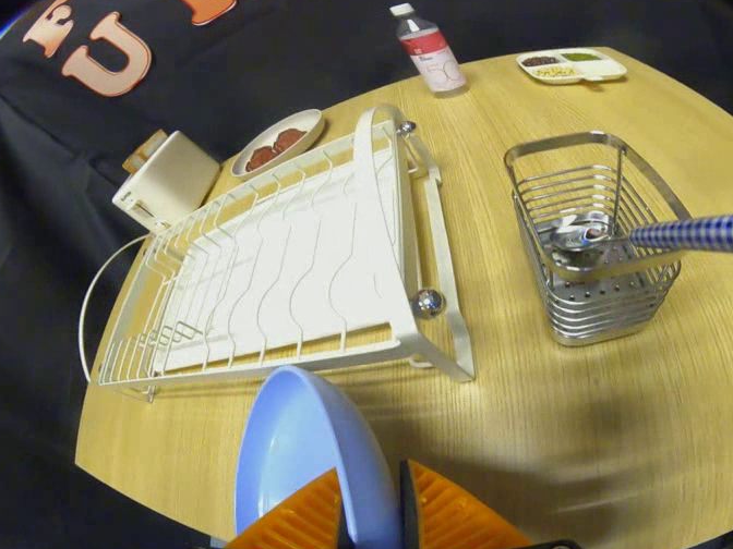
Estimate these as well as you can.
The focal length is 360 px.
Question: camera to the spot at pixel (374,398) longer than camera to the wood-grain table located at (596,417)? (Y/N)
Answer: Y

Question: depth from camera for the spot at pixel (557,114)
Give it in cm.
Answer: 33.1 cm

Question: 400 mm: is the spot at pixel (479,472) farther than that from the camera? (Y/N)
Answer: N

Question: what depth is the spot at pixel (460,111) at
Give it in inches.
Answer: 16.3 in

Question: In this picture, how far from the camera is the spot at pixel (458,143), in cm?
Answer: 37.8 cm

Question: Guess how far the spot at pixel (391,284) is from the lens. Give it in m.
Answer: 0.138 m

